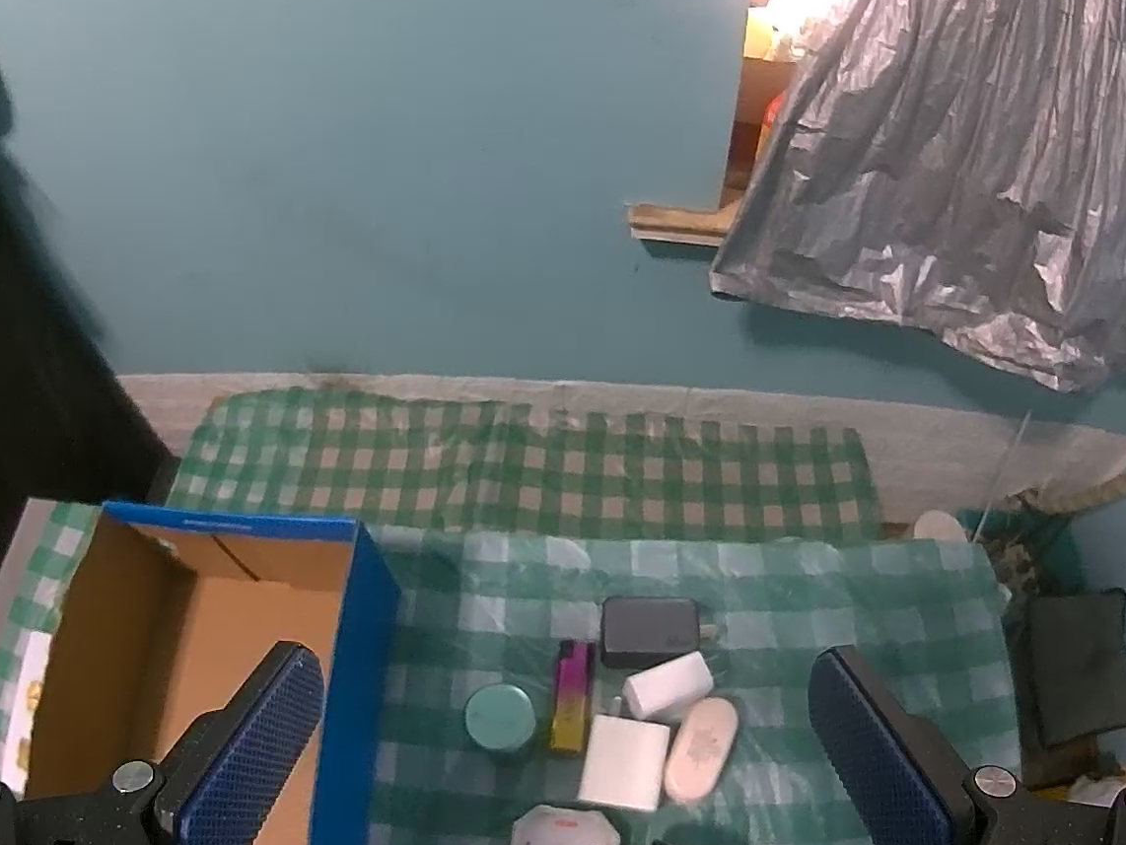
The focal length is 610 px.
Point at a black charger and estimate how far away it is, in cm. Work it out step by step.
Location: (648, 631)
Endpoints: (599, 633), (700, 633)
Span in the image = 700 - 599 = 101 px
True span: about 6.8 cm
Depth = focal length * true span / span in the image = 610 * 6.8 / 101 = 41.1 cm
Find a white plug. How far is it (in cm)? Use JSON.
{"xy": [670, 685], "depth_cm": 36.6}
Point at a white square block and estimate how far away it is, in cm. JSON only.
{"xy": [623, 764], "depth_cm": 35.6}
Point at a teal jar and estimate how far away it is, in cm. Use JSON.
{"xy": [500, 718], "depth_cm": 34.1}
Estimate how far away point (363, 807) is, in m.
0.344
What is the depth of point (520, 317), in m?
0.839
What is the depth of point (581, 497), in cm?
89.1
